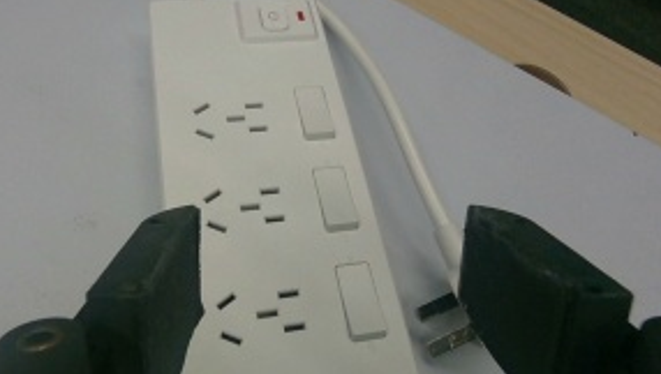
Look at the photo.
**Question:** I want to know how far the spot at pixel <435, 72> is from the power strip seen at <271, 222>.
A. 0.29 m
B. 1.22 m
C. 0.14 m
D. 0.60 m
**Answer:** C. 0.14 m

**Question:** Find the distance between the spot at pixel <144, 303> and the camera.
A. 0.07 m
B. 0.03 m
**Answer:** A. 0.07 m

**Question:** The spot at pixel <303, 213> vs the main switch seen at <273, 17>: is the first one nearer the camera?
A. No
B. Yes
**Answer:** B. Yes

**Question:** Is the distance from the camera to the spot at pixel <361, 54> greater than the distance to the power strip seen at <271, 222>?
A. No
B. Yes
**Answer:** B. Yes

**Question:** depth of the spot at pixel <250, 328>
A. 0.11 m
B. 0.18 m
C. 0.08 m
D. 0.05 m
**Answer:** B. 0.18 m

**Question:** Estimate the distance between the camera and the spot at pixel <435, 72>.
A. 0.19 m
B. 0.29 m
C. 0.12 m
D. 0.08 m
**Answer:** B. 0.29 m

